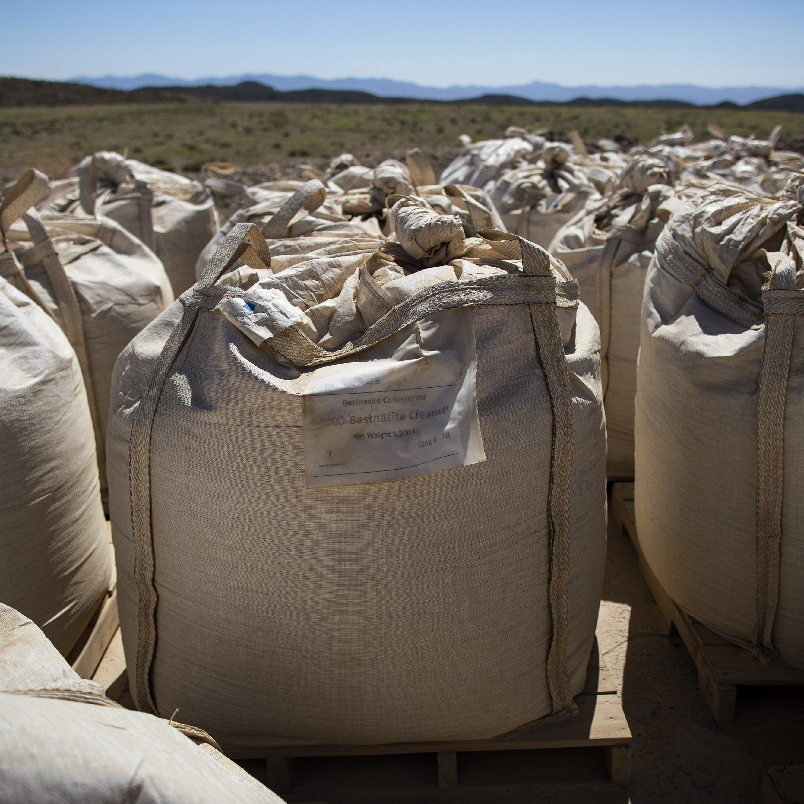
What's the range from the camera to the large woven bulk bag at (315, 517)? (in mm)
It's about 1681 millimetres away.

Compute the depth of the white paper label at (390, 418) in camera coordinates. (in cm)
The depth is 165.7 centimetres.

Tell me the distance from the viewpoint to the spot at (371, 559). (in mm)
The depth is 1704 millimetres.

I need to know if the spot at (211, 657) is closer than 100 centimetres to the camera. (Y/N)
N

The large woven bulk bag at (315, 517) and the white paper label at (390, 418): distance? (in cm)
It's about 23.5 centimetres.

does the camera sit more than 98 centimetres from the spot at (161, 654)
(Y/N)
Y

